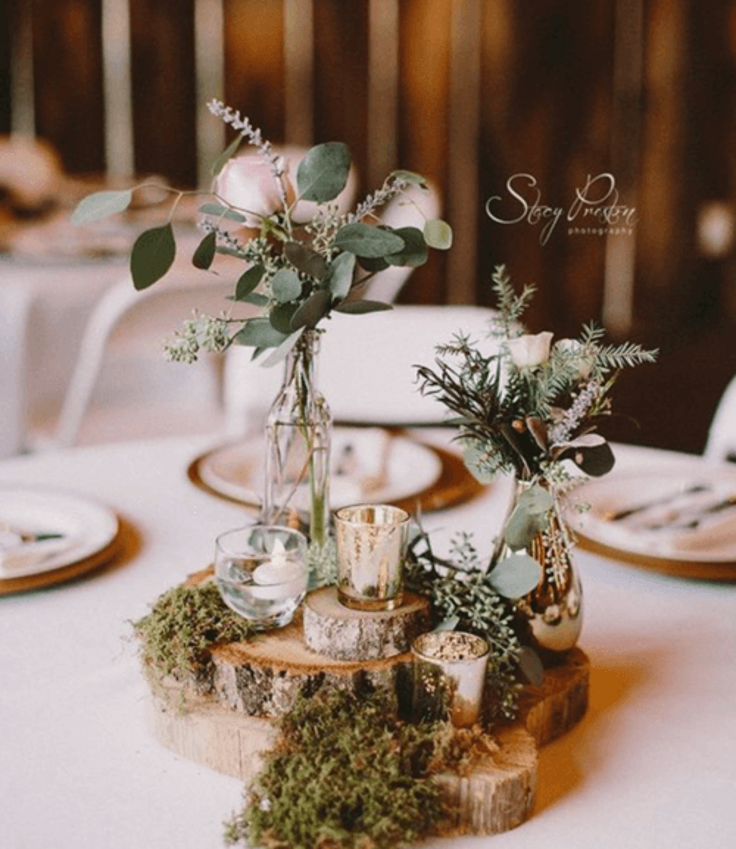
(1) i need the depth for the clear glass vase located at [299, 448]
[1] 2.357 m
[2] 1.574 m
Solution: 2
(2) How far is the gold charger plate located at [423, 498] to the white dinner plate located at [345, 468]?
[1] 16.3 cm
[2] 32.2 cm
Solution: 1
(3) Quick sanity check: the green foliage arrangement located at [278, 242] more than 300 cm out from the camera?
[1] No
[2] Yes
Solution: 1
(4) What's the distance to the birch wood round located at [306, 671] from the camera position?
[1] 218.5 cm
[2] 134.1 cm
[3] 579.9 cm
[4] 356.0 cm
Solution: 2
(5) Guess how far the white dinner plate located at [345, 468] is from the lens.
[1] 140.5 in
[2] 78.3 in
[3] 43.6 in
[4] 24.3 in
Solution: 2
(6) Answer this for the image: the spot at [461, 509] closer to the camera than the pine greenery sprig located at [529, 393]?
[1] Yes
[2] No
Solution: 2
